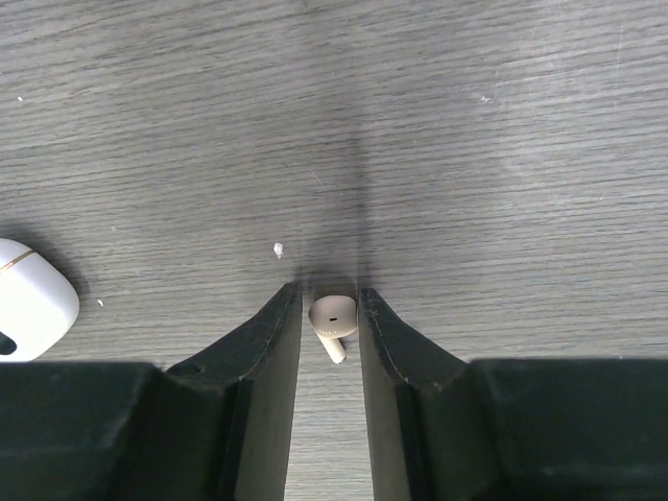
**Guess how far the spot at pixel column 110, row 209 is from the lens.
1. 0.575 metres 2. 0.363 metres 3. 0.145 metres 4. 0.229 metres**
3.

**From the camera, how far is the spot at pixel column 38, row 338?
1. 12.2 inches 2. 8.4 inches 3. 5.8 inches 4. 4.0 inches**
3.

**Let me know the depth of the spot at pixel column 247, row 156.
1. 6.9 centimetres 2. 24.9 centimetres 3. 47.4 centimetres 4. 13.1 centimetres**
4.

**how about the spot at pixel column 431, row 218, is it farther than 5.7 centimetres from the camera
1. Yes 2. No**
1.

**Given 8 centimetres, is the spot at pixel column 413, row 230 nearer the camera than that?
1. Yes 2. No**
2.

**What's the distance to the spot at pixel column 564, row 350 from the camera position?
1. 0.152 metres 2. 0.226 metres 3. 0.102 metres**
1.

